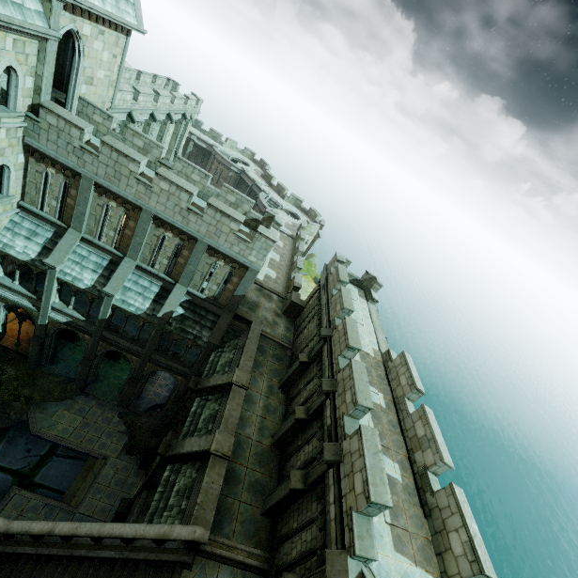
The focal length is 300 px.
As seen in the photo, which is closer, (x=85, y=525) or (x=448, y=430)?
(x=85, y=525)

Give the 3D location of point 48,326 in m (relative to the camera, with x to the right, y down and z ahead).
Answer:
(-15.31, 2.40, 19.31)

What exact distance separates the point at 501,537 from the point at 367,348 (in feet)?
201

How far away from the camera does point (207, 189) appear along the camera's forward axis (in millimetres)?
18686

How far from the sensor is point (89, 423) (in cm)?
2027

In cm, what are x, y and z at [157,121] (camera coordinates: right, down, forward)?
(-1170, -1490, 2703)

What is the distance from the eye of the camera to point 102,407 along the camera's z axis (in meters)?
21.4

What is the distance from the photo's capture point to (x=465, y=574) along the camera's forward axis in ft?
26.3

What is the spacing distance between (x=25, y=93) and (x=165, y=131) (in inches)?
620

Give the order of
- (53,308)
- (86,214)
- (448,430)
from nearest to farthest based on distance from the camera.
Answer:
(86,214) < (53,308) < (448,430)

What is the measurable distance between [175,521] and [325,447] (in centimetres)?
608

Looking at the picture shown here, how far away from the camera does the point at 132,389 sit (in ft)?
68.6

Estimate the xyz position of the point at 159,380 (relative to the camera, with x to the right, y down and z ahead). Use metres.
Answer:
(-10.73, 7.55, 24.97)

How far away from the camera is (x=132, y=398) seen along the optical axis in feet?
73.1

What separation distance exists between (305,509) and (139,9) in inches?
1023

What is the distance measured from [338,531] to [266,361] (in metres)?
10.9

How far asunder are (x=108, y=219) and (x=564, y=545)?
89.7m

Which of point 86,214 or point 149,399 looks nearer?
point 86,214

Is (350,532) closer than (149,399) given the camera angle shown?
Yes

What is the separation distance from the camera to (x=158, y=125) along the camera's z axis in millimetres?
27646

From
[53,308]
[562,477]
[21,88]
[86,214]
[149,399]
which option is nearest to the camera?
[21,88]

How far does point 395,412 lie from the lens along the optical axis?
43.3 feet

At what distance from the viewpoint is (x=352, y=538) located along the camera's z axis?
7.56 meters
